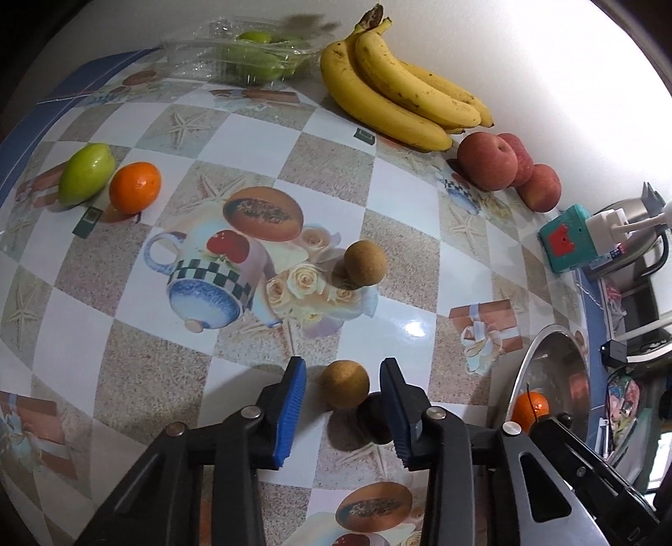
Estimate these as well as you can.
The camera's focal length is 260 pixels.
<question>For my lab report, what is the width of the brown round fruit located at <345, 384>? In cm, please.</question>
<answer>Around 2.5 cm, I'd say.</answer>
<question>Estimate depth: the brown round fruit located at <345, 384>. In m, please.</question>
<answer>That's 0.118 m.</answer>
